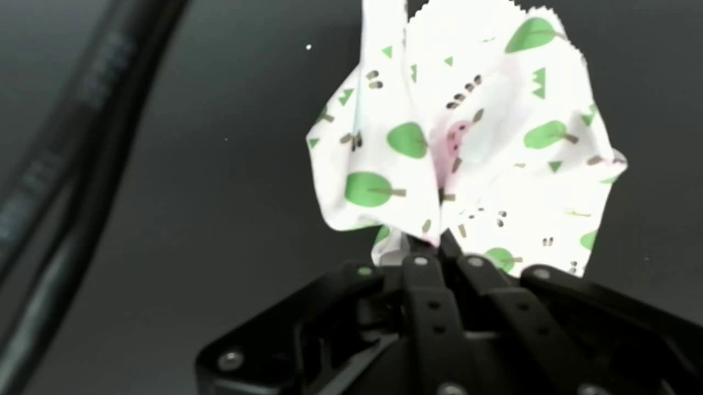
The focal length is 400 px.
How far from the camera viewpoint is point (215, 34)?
0.543ft

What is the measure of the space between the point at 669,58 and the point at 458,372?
190mm

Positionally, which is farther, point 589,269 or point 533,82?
point 589,269

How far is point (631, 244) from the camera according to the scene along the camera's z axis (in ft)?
0.72

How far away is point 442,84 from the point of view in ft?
0.51

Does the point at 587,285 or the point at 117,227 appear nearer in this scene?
the point at 587,285

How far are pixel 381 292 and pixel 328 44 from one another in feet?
0.35

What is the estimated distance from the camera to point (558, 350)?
0.08m

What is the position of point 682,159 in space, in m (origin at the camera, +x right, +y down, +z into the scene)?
(0.165, -0.020, 0.202)

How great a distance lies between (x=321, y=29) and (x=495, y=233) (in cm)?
11.2

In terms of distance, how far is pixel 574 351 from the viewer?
3.10 inches

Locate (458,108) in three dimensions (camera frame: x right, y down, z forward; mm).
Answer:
(41, -35, 157)

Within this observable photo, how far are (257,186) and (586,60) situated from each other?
0.525 feet

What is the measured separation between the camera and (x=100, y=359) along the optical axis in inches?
8.86

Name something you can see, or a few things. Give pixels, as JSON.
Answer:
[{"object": "cloth", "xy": [494, 137]}]

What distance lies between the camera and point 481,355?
0.292 feet

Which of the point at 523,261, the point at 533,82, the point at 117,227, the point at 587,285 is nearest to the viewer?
the point at 587,285

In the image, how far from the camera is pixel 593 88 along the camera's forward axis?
0.604 feet
